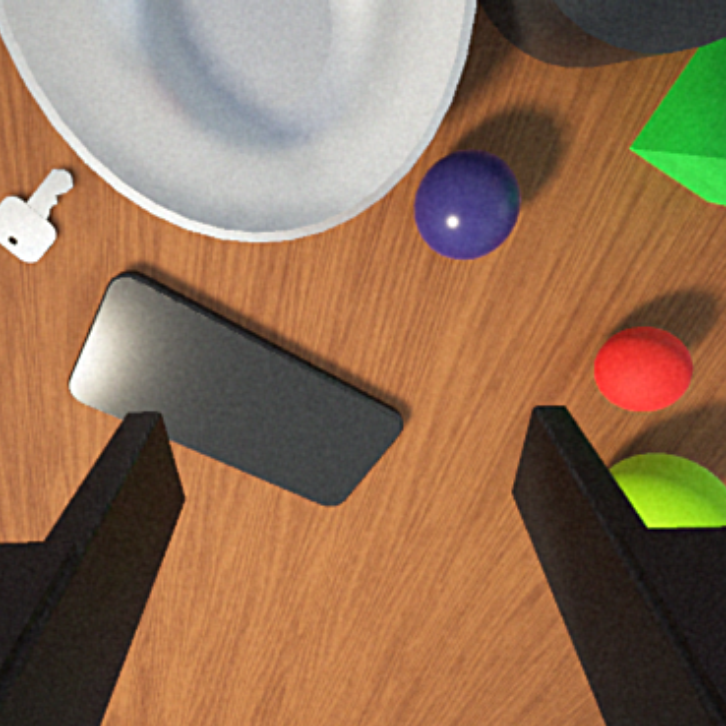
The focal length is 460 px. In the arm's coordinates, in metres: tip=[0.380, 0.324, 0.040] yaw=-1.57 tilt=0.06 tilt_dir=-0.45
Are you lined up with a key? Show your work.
Key: at (30, 217)
Spot straight below the gripper: (338, 254)
Gap right in the picture ≈ -0.123 m
Gap up in the picture ≈ 0.018 m
Picture right, in the arm's axes = (cos(yaw), sin(yaw)) = (cos(-1.57), sin(-1.57)) = (0.001, -1.000)
Picture up, in the arm's axes = (-sin(yaw), cos(yaw)) = (1.000, 0.001)
Move = gap right · picture right + gap up · picture up = -0.123 · (0.001, -1.000) + 0.018 · (1.000, 0.001) = (0.018, 0.123) m
Goal = tip + move = (0.380, 0.324) + (0.018, 0.123) = (0.398, 0.447) m
Length of the move = √(0.018² + 0.123²) = 0.124 m
Lined up (within 0.02 m)? 0.124 ≥ 0.02, so no
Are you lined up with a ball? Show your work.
Ball: at (467, 203)
Spot straight below the gripper: (338, 254)
Gap right in the picture ≈ 0.044 m
Gap up in the picture ≈ 0.027 m
Picture right, in the arm's axes = (cos(yaw), sin(yaw)) = (cos(-1.57), sin(-1.57)) = (0.001, -1.000)
Picture up, in the arm's axes = (-sin(yaw), cos(yaw)) = (1.000, 0.001)
Move = gap right · picture right + gap up · picture up = 0.044 · (0.001, -1.000) + 0.027 · (1.000, 0.001) = (0.027, -0.044) m
Goal = tip + move = (0.380, 0.324) + (0.027, -0.044) = (0.407, 0.280) m
Length of the move = √(0.027² + (-0.044)²) = 0.052 m
Lined up (within 0.02 m)? 0.052 ≥ 0.02, so no
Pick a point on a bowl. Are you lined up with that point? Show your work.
Bowl: at (242, 101)
Spot straight below the gripper: (338, 254)
Gap right in the picture ≈ -0.034 m
Gap up in the picture ≈ 0.058 m
Picture right, in the arm's axes = (cos(yaw), sin(yaw)) = (cos(-1.57), sin(-1.57)) = (0.001, -1.000)
Picture up, in the arm's axes = (-sin(yaw), cos(yaw)) = (1.000, 0.001)
Move = gap right · picture right + gap up · picture up = -0.034 · (0.001, -1.000) + 0.058 · (1.000, 0.001) = (0.058, 0.034) m
Goal = tip + move = (0.380, 0.324) + (0.058, 0.034) = (0.438, 0.358) m
Length of the move = √(0.058² + 0.034²) = 0.067 m
Lined up (within 0.02 m)? 0.067 ≥ 0.02, so no
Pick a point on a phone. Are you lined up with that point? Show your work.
Phone: at (229, 392)
Spot straight below the gripper: (338, 254)
Gap right in the picture ≈ -0.055 m
Gap up in the picture ≈ -0.064 m
Picture right, in the arm's axes = (cos(yaw), sin(yaw)) = (cos(-1.57), sin(-1.57)) = (0.001, -1.000)
Picture up, in the arm's axes = (-sin(yaw), cos(yaw)) = (1.000, 0.001)
Move = gap right · picture right + gap up · picture up = -0.055 · (0.001, -1.000) + (-0.064) · (1.000, 0.001) = (-0.064, 0.055) m
Goal = tip + move = (0.380, 0.324) + (-0.064, 0.055) = (0.316, 0.379) m
Length of the move = √((-0.064)² + 0.055²) = 0.084 m
Lined up (within 0.02 m)? 0.084 ≥ 0.02, so no
